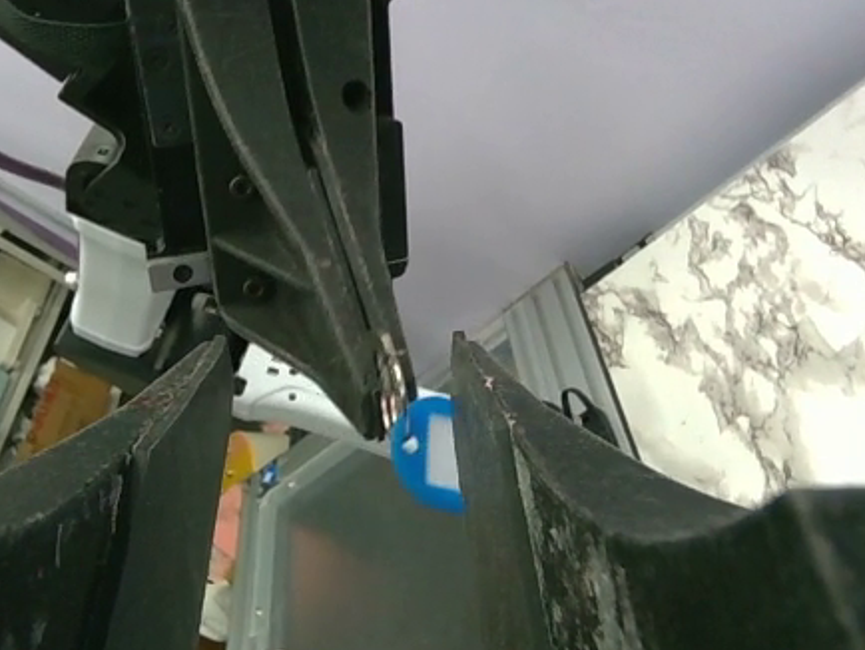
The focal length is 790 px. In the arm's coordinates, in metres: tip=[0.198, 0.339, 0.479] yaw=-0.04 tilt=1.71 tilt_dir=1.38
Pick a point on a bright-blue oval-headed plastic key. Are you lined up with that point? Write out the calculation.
Bright-blue oval-headed plastic key: at (421, 439)
Going straight down, the gripper lands at: (410, 403)
Offset right in the image: about -0.001 m
Offset up in the image: about -0.007 m
Image right, in the arm's axes = (cos(yaw), sin(yaw)) = (cos(-0.04), sin(-0.04)) = (0.999, -0.040)
Image up, in the arm's axes = (-sin(yaw), cos(yaw)) = (0.040, 0.999)
Move = offset right * image right + offset up * image up = -0.001 * (0.999, -0.040) + (-0.007) * (0.040, 0.999) = (-0.001, -0.007) m
Goal = tip + move = (0.198, 0.339) + (-0.001, -0.007) = (0.197, 0.332) m
Length of the move = sqrt((-0.001)^2 + (-0.007)^2) = 0.007 m
Lined up (within 0.02 m)? 0.007 < 0.02, so yes
